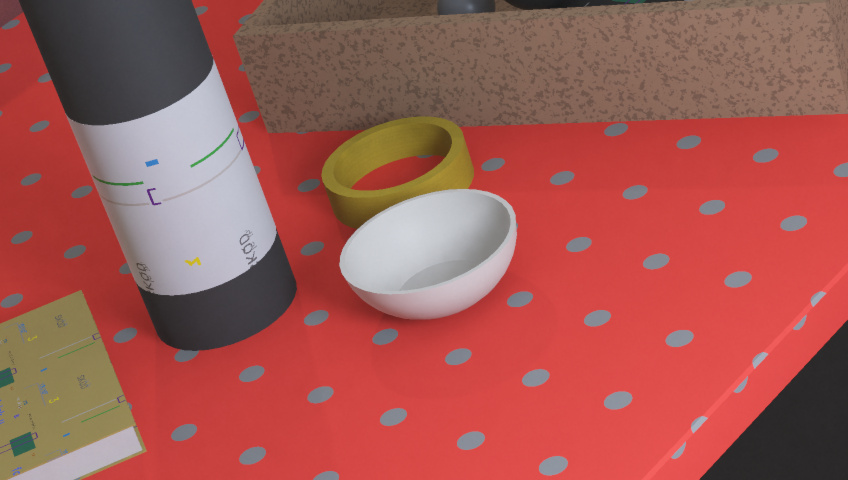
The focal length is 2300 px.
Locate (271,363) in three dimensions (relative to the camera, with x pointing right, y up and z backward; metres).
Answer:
(-0.086, -0.070, -1.299)

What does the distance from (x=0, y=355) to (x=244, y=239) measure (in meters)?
0.168

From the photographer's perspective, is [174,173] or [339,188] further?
[339,188]

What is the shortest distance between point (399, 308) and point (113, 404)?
167 millimetres

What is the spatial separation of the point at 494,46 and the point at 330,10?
202 millimetres

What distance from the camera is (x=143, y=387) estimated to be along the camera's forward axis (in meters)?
1.315

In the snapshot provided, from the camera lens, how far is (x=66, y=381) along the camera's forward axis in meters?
1.306

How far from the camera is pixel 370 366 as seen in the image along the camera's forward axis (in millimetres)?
1268

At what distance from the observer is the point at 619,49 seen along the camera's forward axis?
138.7 centimetres

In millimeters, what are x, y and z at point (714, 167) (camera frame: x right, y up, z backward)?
(170, 42, -1342)

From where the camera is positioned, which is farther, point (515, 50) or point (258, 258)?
point (515, 50)

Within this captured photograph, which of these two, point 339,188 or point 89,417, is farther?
point 339,188

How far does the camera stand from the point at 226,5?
1731 mm

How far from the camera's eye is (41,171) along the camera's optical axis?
5.196 ft

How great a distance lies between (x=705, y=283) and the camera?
49.01 inches

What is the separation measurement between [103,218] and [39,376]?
0.205m

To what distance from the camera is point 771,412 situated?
2214 millimetres

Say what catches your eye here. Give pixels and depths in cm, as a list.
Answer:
- bowl (431,253): 133.3 cm
